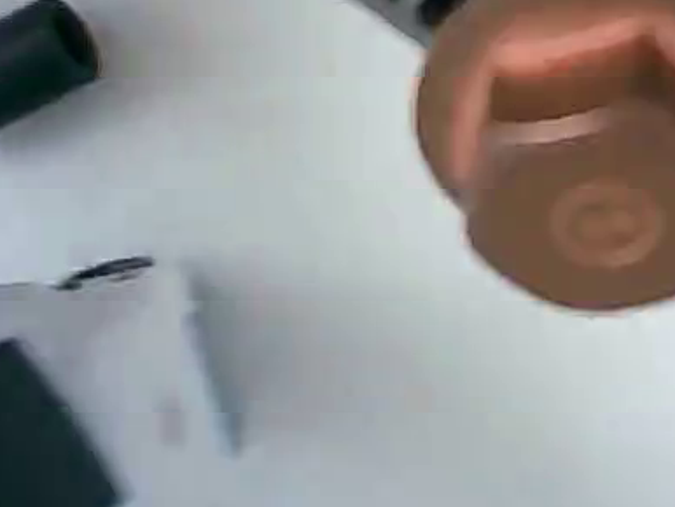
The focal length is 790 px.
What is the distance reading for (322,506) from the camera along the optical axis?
1.001ft

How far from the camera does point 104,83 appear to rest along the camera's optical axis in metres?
0.323

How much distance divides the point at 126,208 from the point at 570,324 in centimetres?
18.3

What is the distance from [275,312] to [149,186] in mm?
70

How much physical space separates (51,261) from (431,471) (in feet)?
0.547

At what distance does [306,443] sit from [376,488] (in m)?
0.032

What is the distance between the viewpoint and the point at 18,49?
0.281 meters

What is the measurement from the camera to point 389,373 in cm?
31.3

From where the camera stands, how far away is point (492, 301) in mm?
318

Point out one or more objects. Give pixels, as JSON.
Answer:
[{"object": "copper bolt", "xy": [605, 140]}]

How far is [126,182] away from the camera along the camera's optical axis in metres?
0.318

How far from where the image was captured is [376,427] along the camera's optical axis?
310 millimetres

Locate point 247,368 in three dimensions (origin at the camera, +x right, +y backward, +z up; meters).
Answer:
(-0.035, -0.311, -0.044)

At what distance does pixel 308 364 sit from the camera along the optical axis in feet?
1.024

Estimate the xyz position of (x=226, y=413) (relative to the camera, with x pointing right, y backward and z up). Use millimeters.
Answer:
(-42, -309, -61)
